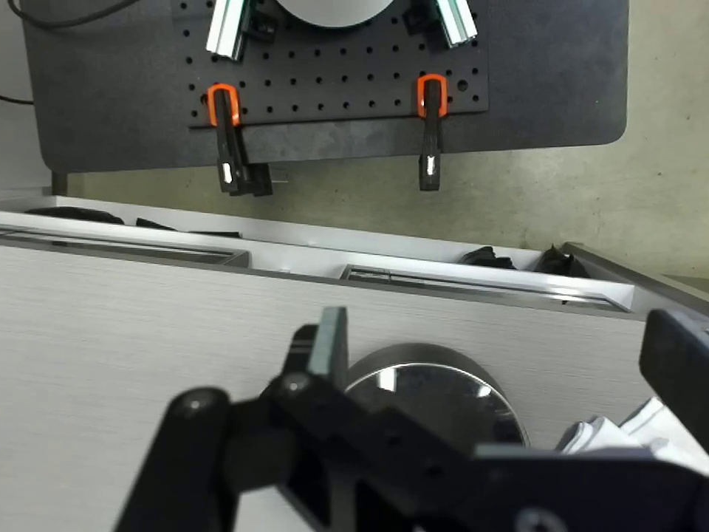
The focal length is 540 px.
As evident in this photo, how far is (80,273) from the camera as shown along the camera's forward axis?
28.17 inches

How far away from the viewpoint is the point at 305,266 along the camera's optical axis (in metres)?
1.172

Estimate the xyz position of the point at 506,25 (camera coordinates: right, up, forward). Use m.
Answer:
(0.145, 0.229, 0.508)

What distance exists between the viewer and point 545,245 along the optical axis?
5.077 ft

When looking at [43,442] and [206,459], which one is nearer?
[206,459]

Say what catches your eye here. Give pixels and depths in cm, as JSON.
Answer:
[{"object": "lid", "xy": [434, 399], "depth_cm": 58.7}]

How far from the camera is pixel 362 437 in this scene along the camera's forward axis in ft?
0.304

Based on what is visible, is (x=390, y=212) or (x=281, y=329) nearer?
(x=281, y=329)

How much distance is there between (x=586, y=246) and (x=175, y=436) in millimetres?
1597

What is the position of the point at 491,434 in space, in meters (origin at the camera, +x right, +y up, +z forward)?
(0.149, -0.182, 0.578)

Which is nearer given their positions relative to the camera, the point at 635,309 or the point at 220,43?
the point at 220,43

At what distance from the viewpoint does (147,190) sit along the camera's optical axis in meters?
1.666

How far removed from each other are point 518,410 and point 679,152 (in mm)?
1158

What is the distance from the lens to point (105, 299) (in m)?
0.718

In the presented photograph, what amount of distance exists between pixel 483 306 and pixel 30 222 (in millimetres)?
944

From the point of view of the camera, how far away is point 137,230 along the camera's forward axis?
1103 millimetres

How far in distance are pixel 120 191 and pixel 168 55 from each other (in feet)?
4.065

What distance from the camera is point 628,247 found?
151.9 cm
